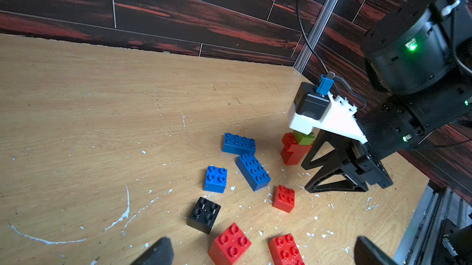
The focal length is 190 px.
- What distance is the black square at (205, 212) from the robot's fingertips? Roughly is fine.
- 0.16 metres, roughly.
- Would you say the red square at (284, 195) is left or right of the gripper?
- Pretty sure it's right.
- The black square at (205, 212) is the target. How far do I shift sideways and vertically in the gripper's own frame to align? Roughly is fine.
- You'd move 0.07 metres to the left and 0.10 metres down.
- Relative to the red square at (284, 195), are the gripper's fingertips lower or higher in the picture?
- The gripper's fingertips are lower in the picture.
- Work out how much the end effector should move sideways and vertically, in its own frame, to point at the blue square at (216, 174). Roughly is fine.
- The in-plane displacement from the gripper axis to the blue square at (216, 174) amounts to 0.06 metres to the left and 0.09 metres down.
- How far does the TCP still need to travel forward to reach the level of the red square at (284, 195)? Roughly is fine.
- I'd say 0.17 metres.
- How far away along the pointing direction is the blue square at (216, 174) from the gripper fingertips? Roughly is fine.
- Something like 0.17 metres.
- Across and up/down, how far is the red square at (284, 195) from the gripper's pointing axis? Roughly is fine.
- To center the red square at (284, 195) on the tool axis, the gripper moves 0.05 metres to the right and 0.13 metres down.
